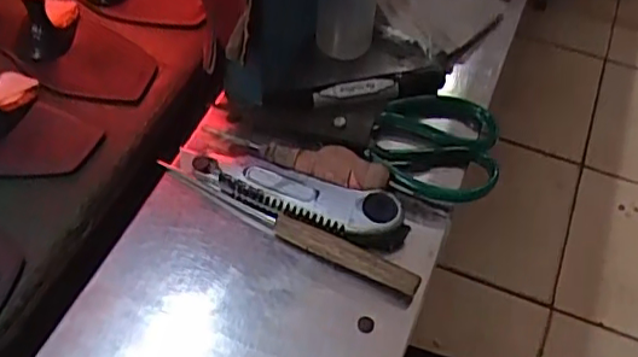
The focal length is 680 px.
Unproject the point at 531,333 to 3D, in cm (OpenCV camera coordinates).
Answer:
(40.1, 29.4, 128.3)

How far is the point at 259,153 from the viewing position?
0.502 m

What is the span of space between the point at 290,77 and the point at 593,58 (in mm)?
1597

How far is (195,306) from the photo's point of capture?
42.1 cm

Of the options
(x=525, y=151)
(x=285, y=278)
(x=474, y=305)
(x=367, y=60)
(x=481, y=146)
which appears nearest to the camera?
(x=285, y=278)

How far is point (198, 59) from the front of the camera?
56.7 centimetres

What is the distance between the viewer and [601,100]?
5.740 ft

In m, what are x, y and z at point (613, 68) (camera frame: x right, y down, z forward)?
(0.766, -0.288, 1.766)

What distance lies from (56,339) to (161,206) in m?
0.111

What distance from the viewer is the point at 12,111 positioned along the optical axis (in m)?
0.536

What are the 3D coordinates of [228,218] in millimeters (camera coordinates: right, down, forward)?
(-63, 28, 472)

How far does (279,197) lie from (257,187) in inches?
0.71

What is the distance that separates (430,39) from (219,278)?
0.975 feet

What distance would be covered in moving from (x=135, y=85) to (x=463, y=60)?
0.917 feet

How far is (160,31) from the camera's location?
23.64 inches

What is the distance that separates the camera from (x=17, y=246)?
0.463 m

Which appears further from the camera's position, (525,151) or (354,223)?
(525,151)

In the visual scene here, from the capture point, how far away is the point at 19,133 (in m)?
0.532

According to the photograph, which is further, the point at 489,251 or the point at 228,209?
the point at 489,251

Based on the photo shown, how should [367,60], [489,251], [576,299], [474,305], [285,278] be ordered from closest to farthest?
[285,278]
[367,60]
[474,305]
[576,299]
[489,251]

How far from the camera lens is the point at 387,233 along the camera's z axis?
0.452 m

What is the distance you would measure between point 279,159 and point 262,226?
0.053m

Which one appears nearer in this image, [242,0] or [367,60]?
[242,0]
